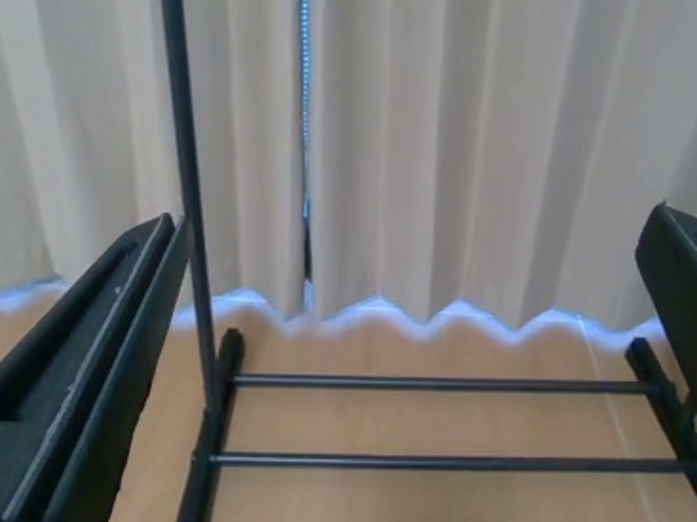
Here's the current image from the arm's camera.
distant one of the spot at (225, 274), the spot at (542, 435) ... spot at (225, 274)
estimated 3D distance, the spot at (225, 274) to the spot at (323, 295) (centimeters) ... 20.2
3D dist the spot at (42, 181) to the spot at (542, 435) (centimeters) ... 98.3
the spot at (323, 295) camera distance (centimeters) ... 118.1
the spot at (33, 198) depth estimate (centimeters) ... 117.8
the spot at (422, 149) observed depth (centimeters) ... 101.1
